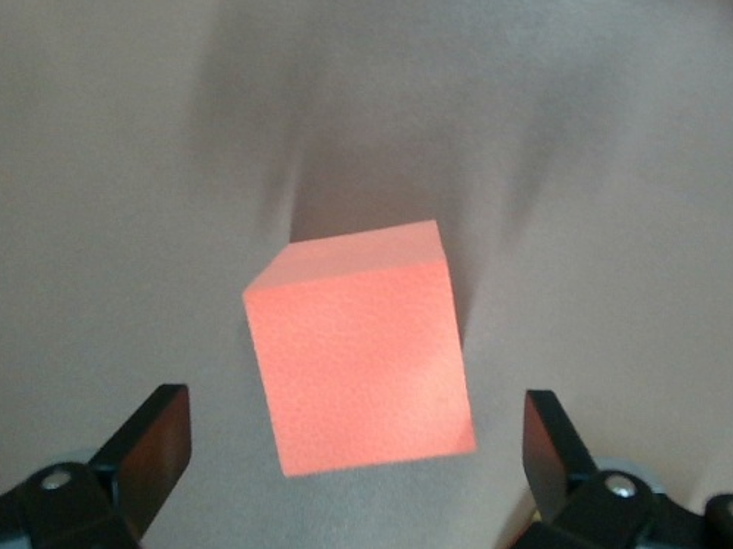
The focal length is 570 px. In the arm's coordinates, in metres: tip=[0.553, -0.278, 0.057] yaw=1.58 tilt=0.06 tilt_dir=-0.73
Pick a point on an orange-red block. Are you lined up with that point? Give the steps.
Orange-red block: pixel (362, 351)
Going straight down, the gripper lands at: (359, 411)
Gap right in the image ≈ 0.001 m
Gap up in the image ≈ 0.019 m
Image right, in the arm's axes = (cos(yaw), sin(yaw)) = (cos(1.58), sin(1.58)) = (-0.009, 1.000)
Image up, in the arm's axes = (-sin(yaw), cos(yaw)) = (-1.000, -0.009)
Move = gap right × image right + gap up × image up = 0.001 × (-0.009, 1.000) + 0.019 × (-1.000, -0.009) = (-0.019, 0.001) m
Goal = tip + move = (0.553, -0.278) + (-0.019, 0.001) = (0.534, -0.277) m
Distance to move = √((-0.019)² + 0.001²) = 0.019 m
Lined up (within 0.02 m)? 0.019 < 0.02, so yes
